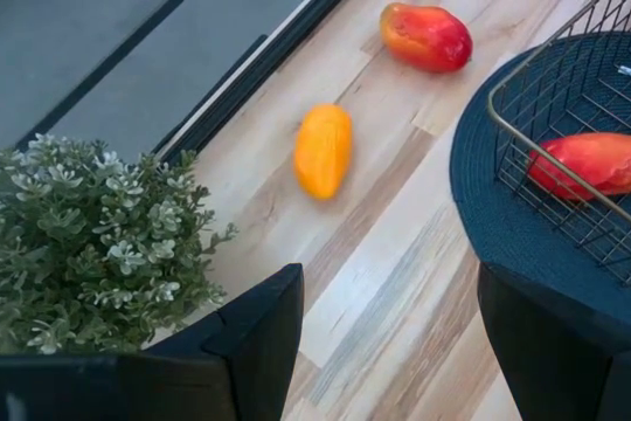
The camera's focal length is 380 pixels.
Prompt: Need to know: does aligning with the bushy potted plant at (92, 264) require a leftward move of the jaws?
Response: yep

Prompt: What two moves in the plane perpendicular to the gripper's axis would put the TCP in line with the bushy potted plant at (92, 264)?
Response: left by 6.7 inches / down by 2.0 inches

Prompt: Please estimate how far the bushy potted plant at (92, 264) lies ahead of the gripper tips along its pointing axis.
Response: 4.1 inches

